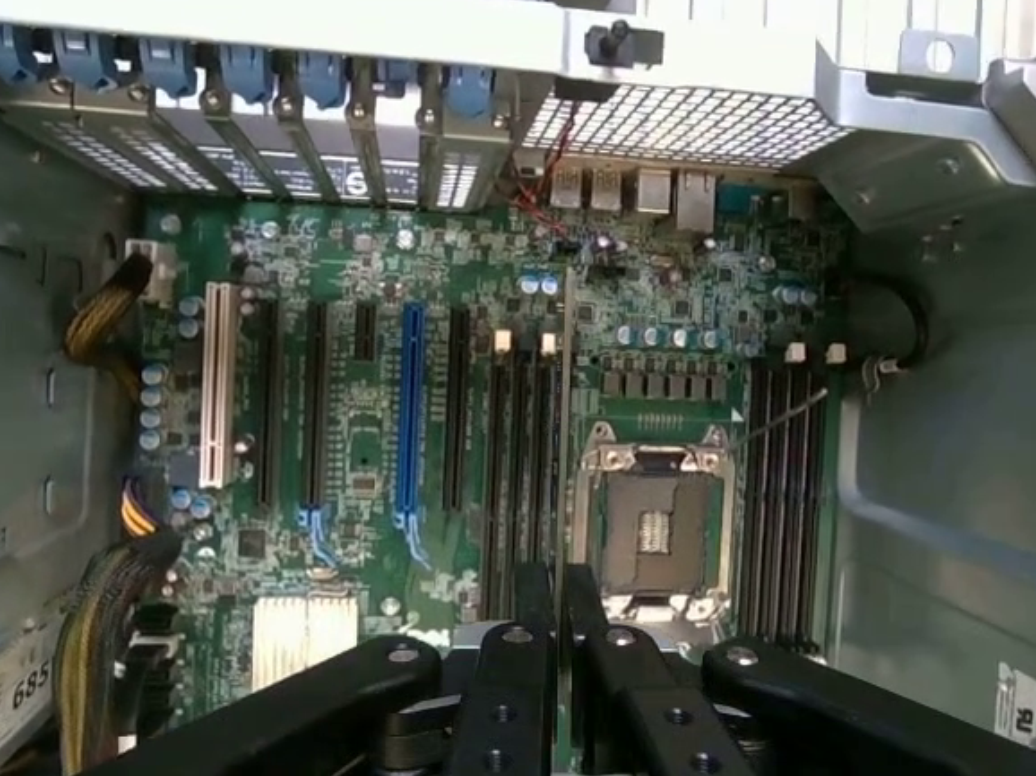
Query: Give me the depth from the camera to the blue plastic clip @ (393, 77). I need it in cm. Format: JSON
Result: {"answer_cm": 19.4}
